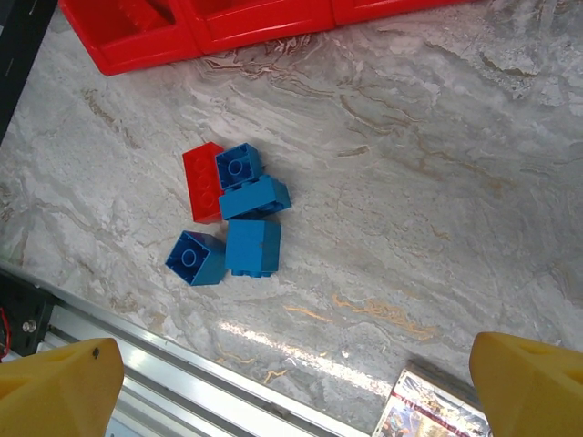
farther from camera (the red brick seen at <200, 187> vs the spot at pixel <455, 299>)	the red brick seen at <200, 187>
farther from camera (the spot at pixel <230, 33> vs the spot at pixel <149, 116>)	the spot at pixel <149, 116>
farther from camera (the spot at pixel <76, 311> vs the blue legos seen at <253, 246>)	the spot at pixel <76, 311>
farther from camera (the spot at pixel <278, 13> vs the spot at pixel <568, 96>)	the spot at pixel <278, 13>
